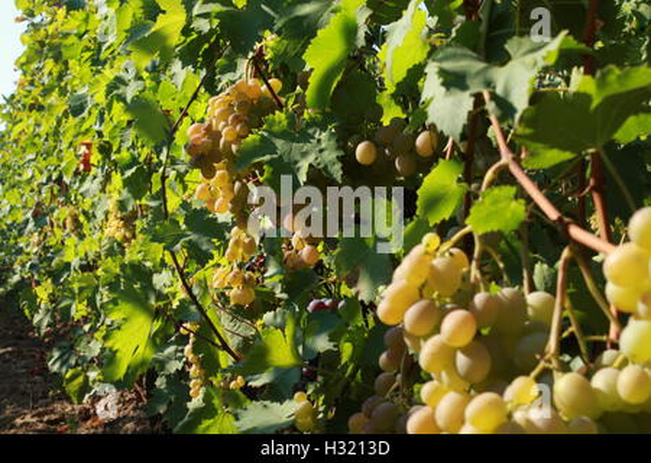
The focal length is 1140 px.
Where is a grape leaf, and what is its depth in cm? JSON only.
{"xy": [482, 77], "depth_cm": 59.1}
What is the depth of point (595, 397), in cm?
50.7
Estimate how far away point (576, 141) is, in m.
0.584
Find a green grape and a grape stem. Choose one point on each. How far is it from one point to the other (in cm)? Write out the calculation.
Green grape: pixel (540, 421), depth ~ 50.3 cm
Grape stem: pixel (541, 197), depth ~ 55.3 cm
Gap across the image ~ 10.1 cm
Depth gap = 55.3 - 50.3 = 5.0 cm
Distance = sqrt(gap across the image**2 + depth gap**2) = sqrt(10.1**2 + 5.0**2) = 11.3 cm
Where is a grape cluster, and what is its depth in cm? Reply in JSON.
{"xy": [227, 143], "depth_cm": 98.1}
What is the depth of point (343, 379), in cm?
85.0
